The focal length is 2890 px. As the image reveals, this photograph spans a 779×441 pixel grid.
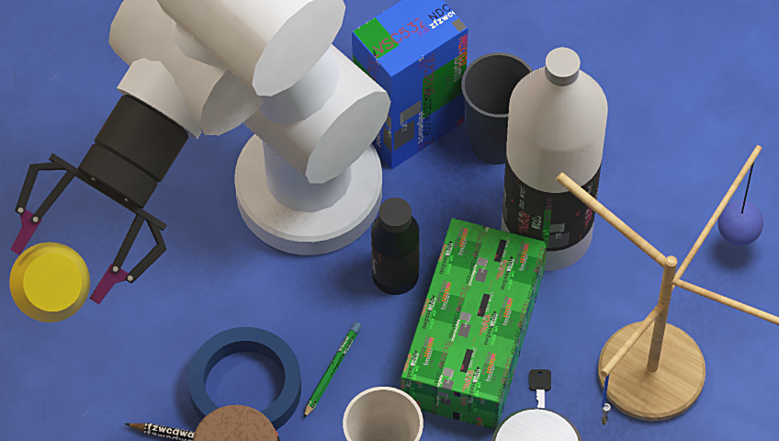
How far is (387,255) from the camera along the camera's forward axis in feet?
8.808

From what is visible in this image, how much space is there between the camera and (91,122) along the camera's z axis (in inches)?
111.96

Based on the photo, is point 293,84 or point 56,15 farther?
point 56,15

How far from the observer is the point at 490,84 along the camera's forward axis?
278.8 cm

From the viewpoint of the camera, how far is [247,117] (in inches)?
100.49

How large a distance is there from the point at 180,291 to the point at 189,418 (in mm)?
133

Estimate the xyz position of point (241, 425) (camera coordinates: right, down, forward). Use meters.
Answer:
(-0.131, 0.181, 2.556)

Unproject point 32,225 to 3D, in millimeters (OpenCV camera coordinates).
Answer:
(-308, 4, 2496)

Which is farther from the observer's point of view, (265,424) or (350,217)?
(350,217)

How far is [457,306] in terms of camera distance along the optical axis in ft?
8.783

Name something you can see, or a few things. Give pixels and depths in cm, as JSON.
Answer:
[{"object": "cup", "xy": [50, 282], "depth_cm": 246.1}]

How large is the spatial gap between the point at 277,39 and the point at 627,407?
541mm

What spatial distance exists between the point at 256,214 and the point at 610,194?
0.345 metres

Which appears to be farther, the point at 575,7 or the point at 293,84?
the point at 575,7

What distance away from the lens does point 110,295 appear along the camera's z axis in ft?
9.036

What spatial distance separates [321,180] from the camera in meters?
2.648

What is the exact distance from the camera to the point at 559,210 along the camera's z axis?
104.68 inches

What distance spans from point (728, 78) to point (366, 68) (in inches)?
15.36
